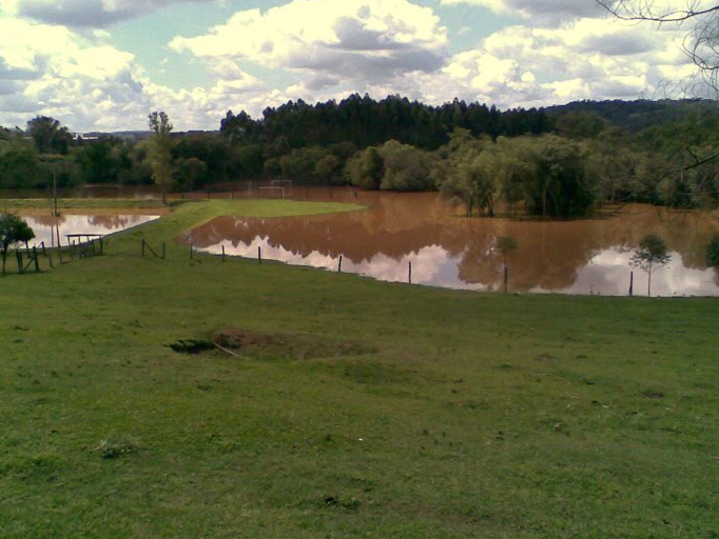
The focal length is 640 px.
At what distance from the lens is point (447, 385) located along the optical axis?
11.9 m

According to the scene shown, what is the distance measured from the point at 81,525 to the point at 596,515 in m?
5.02

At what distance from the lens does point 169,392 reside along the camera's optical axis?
9.96 m

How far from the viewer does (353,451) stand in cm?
820

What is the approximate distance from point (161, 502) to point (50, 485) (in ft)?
3.86

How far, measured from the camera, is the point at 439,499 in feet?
22.3

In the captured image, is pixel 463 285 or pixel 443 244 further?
pixel 443 244

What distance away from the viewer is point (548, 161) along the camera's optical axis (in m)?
62.4

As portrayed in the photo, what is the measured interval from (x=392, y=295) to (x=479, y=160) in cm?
4539

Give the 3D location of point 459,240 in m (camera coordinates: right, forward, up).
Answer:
(7.79, 50.37, 2.26)

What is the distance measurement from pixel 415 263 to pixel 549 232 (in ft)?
66.9

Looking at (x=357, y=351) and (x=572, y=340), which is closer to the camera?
(x=357, y=351)

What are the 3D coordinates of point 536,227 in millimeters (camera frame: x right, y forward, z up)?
(15877, 57966, 3736)

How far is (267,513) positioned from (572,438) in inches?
200

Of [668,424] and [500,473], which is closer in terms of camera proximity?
[500,473]

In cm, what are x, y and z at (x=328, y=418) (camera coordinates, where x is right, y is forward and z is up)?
(-46, 938, -219)

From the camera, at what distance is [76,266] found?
1117 inches

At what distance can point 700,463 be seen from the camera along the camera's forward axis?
839cm

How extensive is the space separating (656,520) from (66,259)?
101 feet

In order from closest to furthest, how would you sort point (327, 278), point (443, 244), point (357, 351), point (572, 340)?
point (357, 351) → point (572, 340) → point (327, 278) → point (443, 244)

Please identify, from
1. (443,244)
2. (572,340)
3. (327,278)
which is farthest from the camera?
(443,244)

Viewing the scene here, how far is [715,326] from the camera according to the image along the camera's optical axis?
1981 centimetres

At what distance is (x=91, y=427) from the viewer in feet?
26.2
